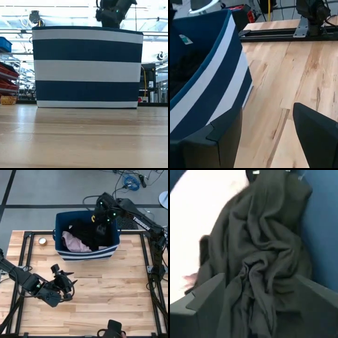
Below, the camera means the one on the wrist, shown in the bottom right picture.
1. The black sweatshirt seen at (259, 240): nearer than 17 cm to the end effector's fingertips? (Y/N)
Y
